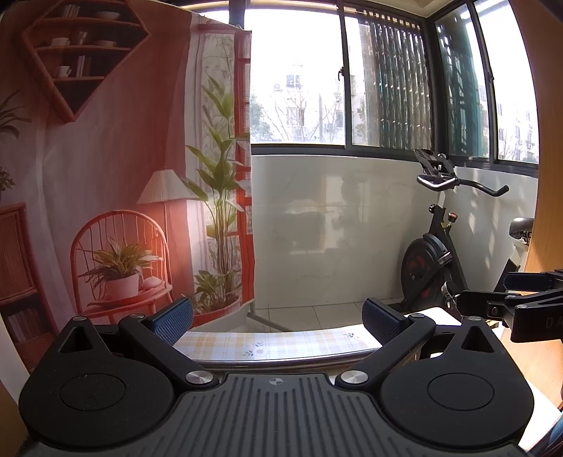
Prompt: ok so the printed backdrop at (116, 169) and the exercise bike at (433, 253), which one is further away from the camera in this shot
Response: The exercise bike lies farther out.

Prompt: Which sits in front relative to the camera, the surface at (487, 271) or the surface at (411, 198)?
Response: It's the surface at (487, 271).

Prompt: What distance is the surface at (459, 134) from the camera at? [feet]
Response: I'd estimate 4.9 feet.

Prompt: Given 4 feet, is the surface at (188, 103) nearer the camera than that? Answer yes or no.
Response: yes

Prompt: Which one is less deep in the scene, the surface at (367, 121) or the surface at (434, 272)?
Response: The surface at (434, 272) is closer to the camera.

Prompt: What depth does the camera see the surface at (409, 254) at? [feet]
Response: Its depth is about 5.0 feet.

